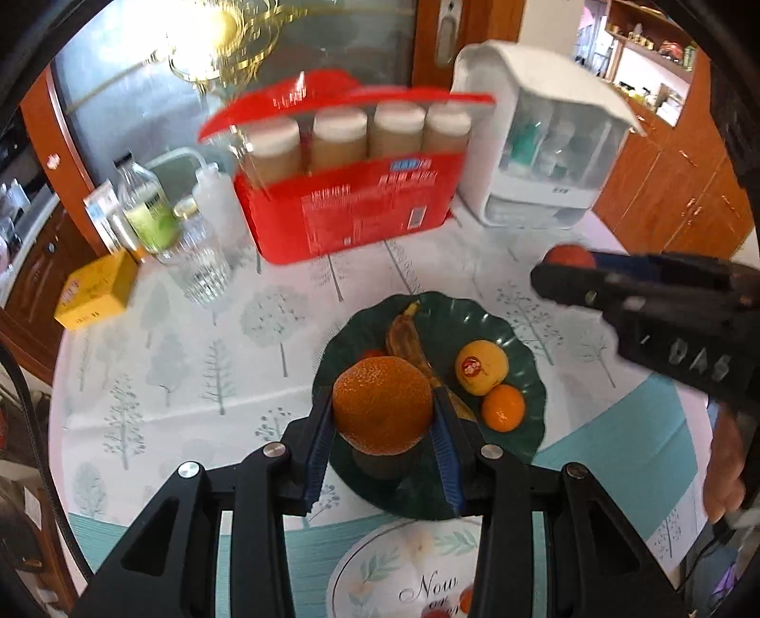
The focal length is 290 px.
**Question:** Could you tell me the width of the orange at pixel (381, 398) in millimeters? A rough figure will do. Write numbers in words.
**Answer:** thirty-seven millimetres

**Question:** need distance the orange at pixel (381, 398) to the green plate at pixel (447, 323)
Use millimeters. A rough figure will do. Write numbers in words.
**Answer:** two hundred forty-one millimetres

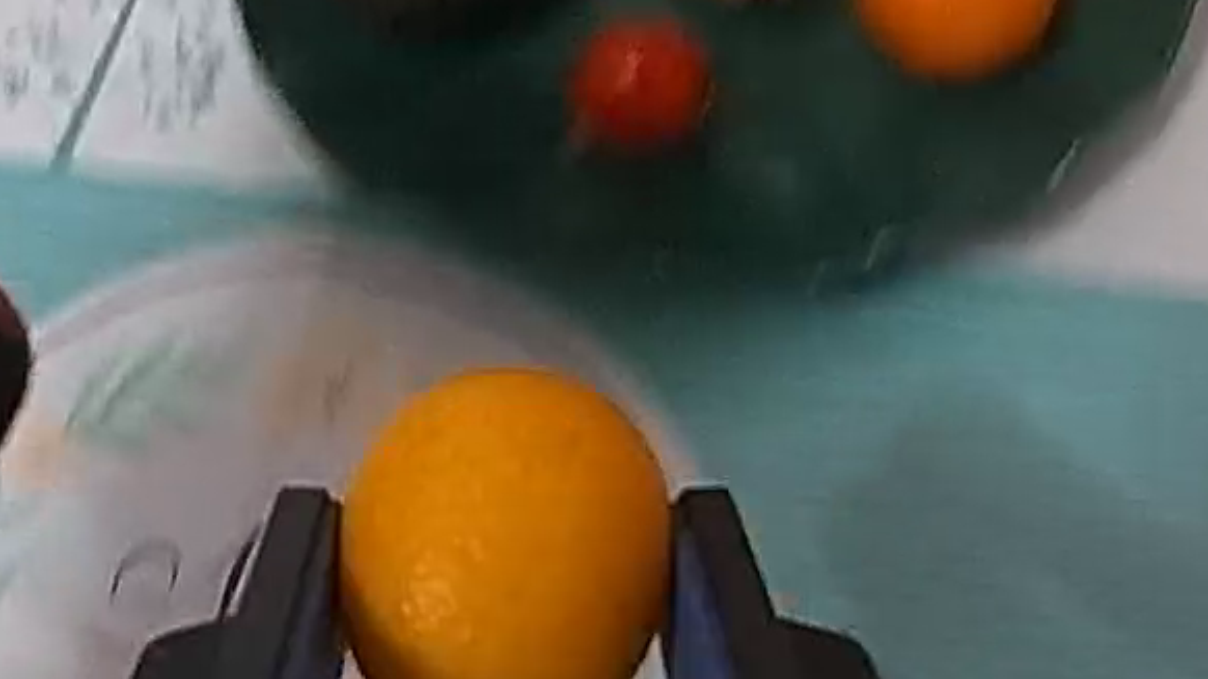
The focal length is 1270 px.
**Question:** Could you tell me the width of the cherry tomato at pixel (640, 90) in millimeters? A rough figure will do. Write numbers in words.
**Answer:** thirty millimetres

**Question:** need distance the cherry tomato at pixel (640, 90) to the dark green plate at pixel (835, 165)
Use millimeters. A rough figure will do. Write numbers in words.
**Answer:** forty-five millimetres

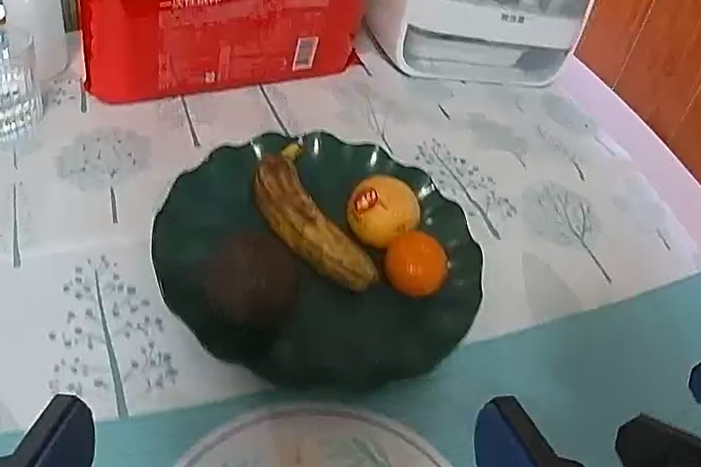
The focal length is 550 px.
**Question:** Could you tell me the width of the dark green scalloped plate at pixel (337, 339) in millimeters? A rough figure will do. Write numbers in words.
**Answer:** two hundred forty millimetres

